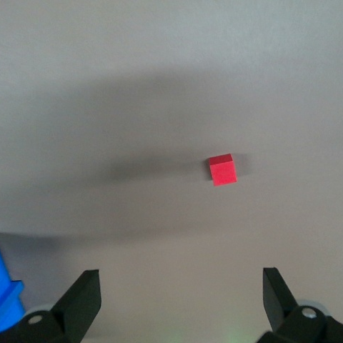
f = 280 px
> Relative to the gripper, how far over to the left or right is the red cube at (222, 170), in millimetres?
right by 45 mm
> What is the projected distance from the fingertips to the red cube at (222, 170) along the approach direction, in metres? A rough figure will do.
around 0.25 m
